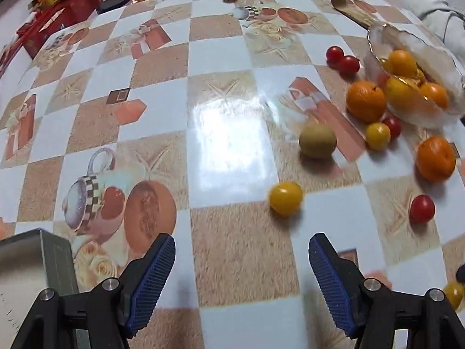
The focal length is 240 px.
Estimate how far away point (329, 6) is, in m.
0.288
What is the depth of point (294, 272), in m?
0.137
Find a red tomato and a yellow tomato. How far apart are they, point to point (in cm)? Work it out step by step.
Red tomato: at (422, 206), depth ≈ 13.4 cm
Yellow tomato: at (285, 195), depth ≈ 14.1 cm
Difference across the image ≈ 10.5 cm
Depth difference = 14.1 - 13.4 = 0.7 cm
Distance = √(difference across the image² + depth difference²) = √(10.5² + 0.7²) = 10.5 cm
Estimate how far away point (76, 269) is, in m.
0.136
